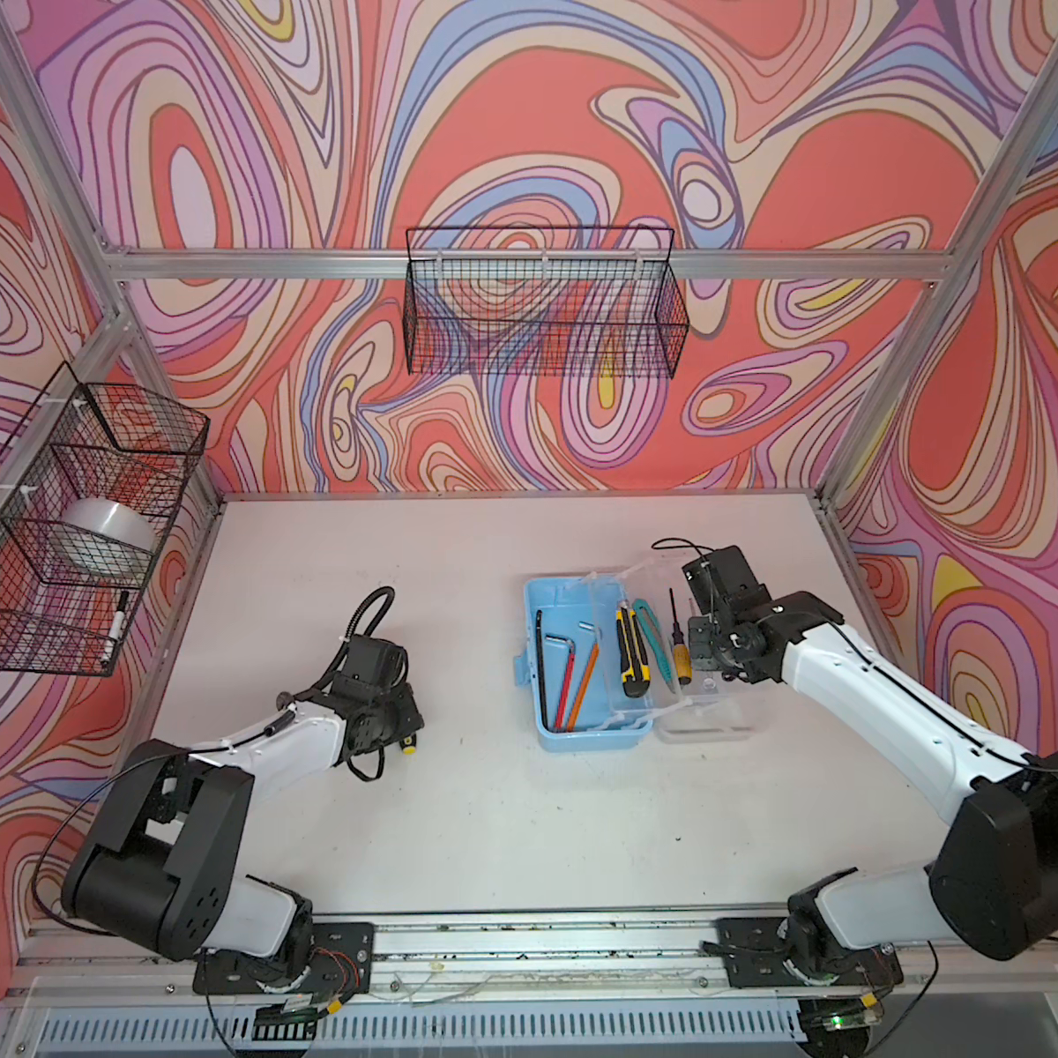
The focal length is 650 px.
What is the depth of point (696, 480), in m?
1.279
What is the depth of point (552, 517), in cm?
127.7
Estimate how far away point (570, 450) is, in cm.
121.3
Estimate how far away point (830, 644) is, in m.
0.560
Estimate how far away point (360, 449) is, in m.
1.204
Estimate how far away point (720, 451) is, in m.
1.220
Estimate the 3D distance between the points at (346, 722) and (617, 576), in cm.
51.1
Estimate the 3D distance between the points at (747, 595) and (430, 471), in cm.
72.0
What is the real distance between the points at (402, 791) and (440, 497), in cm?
58.8
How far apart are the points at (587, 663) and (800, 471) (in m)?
0.623
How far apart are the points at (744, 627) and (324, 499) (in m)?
0.894
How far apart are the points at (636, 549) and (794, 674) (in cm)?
58.5
